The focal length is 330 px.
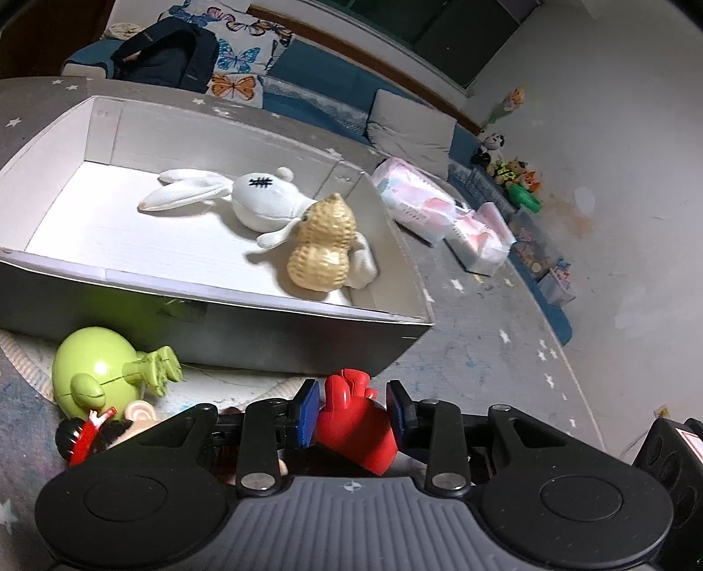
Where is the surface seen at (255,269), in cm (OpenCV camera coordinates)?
(-7.6, -3.0, 24.5)

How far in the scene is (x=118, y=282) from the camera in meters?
0.11

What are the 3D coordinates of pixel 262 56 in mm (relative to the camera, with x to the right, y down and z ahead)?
(-429, -1183, 1146)

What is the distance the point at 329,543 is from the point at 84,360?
0.13m

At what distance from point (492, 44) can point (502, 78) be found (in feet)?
1.38

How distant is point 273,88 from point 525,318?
66.09 inches

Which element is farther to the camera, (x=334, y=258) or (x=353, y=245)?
(x=353, y=245)

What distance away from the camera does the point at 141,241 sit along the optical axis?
0.20 meters

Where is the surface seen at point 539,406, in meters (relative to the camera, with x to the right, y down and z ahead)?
(0.238, 0.125, 0.360)

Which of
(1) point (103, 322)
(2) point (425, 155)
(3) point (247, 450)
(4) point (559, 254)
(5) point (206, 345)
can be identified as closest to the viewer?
(3) point (247, 450)

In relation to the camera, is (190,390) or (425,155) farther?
(425,155)

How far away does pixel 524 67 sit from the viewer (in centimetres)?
191.0

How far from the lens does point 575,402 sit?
43.3 cm

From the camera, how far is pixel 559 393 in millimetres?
415

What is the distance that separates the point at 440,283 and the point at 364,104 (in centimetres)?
177.7

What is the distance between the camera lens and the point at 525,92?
1942 millimetres

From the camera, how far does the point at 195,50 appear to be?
0.77 m

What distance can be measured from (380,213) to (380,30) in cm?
260.8

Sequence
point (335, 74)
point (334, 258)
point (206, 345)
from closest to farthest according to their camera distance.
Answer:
point (206, 345)
point (334, 258)
point (335, 74)

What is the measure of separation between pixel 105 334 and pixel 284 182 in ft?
0.61

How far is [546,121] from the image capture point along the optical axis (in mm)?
1837

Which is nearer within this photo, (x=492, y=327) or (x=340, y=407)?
(x=340, y=407)

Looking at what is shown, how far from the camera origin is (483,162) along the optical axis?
2.14 metres
